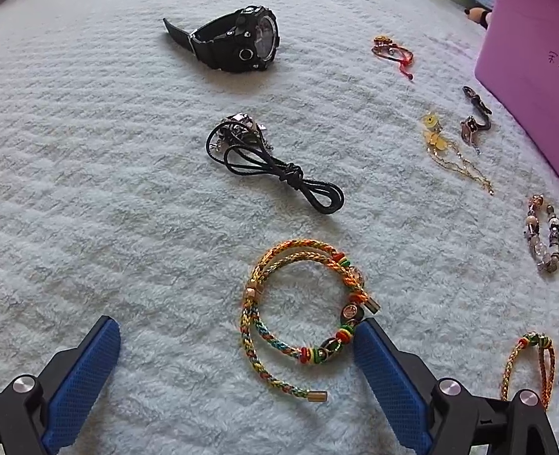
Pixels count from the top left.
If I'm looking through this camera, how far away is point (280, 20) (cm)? I'd estimate 30.8 cm.
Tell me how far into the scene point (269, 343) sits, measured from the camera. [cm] Depth: 11.2 cm.
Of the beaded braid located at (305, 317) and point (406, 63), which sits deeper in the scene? Probably point (406, 63).
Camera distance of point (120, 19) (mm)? Around 285 mm.
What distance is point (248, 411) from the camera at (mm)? Close to 96 mm.
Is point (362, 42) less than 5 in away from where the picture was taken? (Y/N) N.
